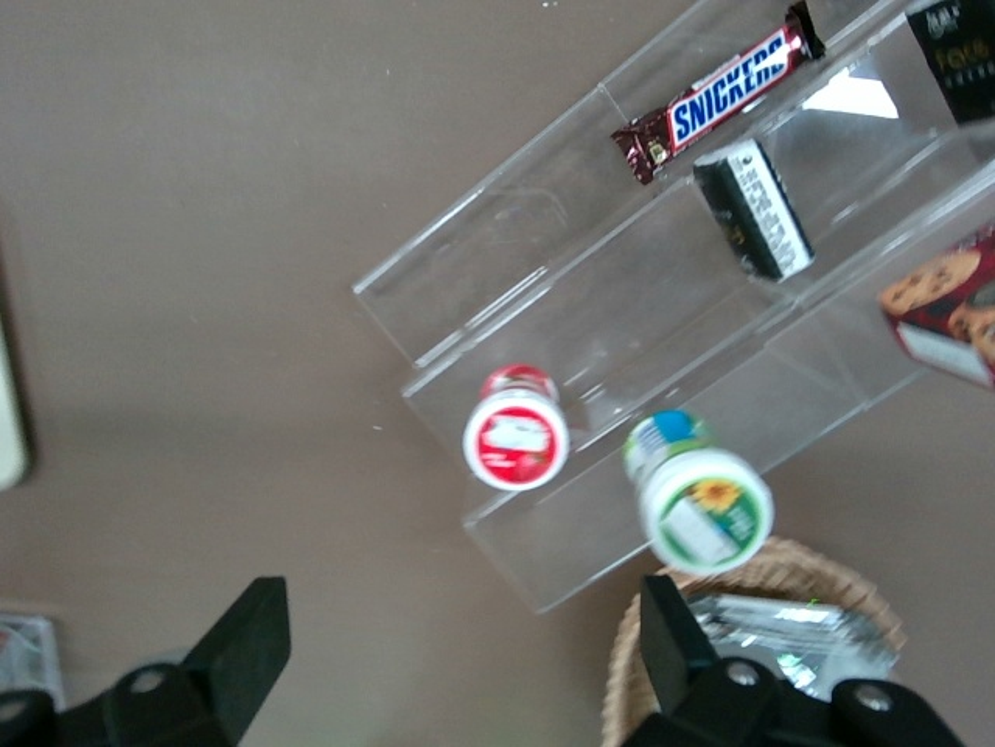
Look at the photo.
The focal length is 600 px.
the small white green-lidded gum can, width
Approximately 0.053 metres.
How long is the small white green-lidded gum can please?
Around 0.089 metres, longest side.
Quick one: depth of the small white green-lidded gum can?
Somewhere near 0.260 metres.
